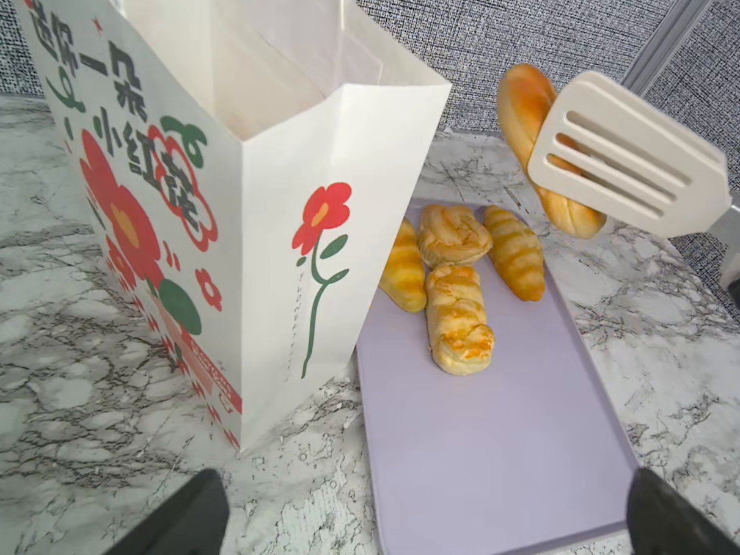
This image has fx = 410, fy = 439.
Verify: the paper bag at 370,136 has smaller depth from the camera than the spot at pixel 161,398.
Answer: Yes.
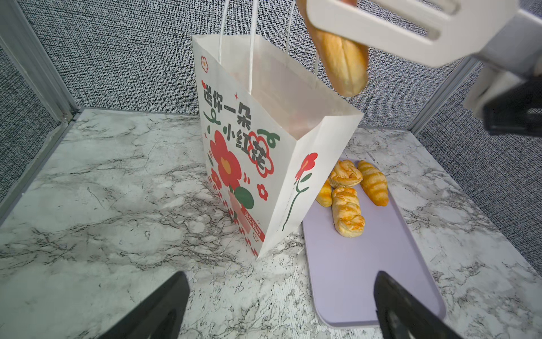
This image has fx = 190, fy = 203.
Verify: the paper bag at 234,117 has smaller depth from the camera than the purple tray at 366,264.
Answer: Yes.
